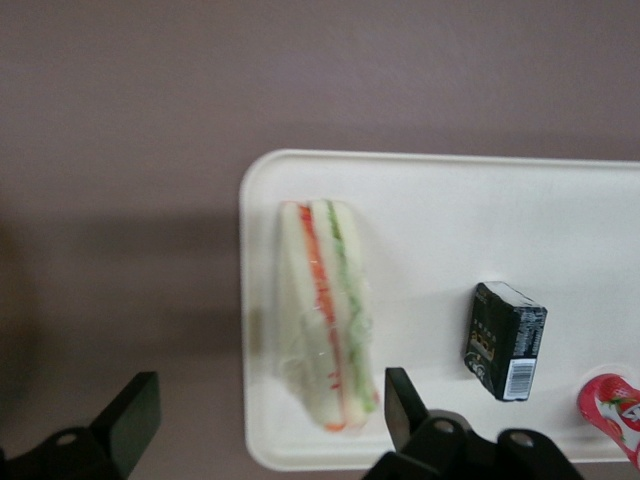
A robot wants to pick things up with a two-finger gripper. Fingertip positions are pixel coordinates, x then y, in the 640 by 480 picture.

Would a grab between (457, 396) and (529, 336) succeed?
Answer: No

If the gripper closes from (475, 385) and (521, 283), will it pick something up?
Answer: Yes

